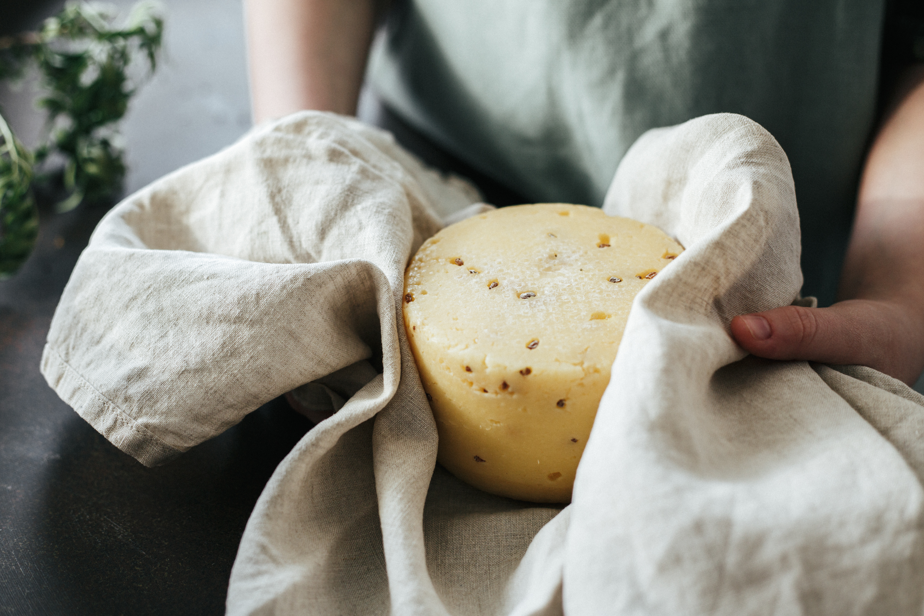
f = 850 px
For the point at (801, 10) and the point at (282, 378), whose distance to the camera is larger? Answer: The point at (801, 10)
distance from camera to the point at (165, 406)? Answer: 0.345 metres
Compute the depth of the pale yellow cheese in camera coordinates. Answer: 0.335 metres
distance from camera to the point at (183, 514)? Answer: 0.373 metres
Distance between the pale yellow cheese at pixel (523, 336) and the point at (183, 514) please Answer: 0.170 metres
how far apart the point at (165, 406) and the point at (801, 10) Answer: 0.385 metres
